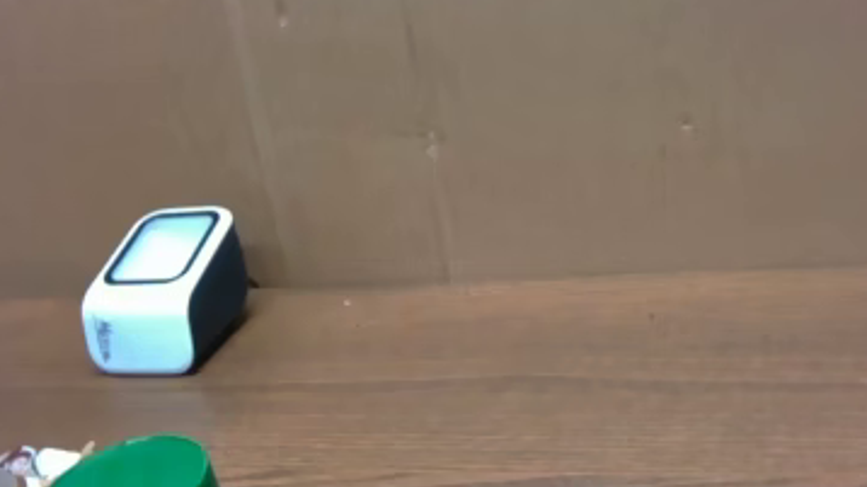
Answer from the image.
**Question:** Is the width of the white barcode scanner under 21 cm? Answer yes or no.
**Answer:** yes

**Question:** In which direction, left or right, would the white barcode scanner need to slide to be horizontally centred in this wrist-camera image?
**Answer:** right

